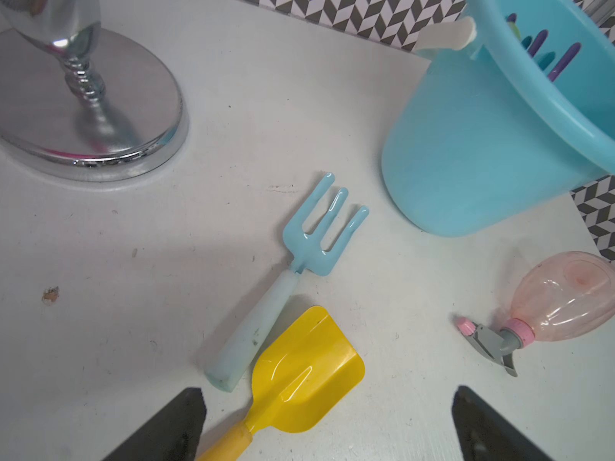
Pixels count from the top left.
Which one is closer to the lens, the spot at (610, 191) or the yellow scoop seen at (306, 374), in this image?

The yellow scoop seen at (306, 374) is nearer.

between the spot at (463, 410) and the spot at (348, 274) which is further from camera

Probably the spot at (348, 274).

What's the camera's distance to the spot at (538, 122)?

Somewhere near 18.1 cm.

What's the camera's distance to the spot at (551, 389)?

It's about 31.4 cm away.

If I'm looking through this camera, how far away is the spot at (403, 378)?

Around 25.2 cm.

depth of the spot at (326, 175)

Roughly 29.9 cm.

